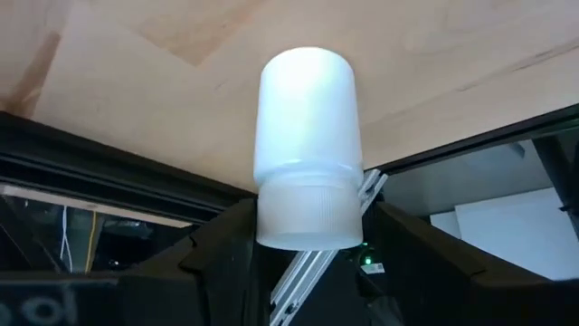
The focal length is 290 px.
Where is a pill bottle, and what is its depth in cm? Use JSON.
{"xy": [308, 148], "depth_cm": 9.7}
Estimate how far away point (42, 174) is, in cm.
18.8
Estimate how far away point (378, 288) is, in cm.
41.4
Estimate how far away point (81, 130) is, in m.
0.18
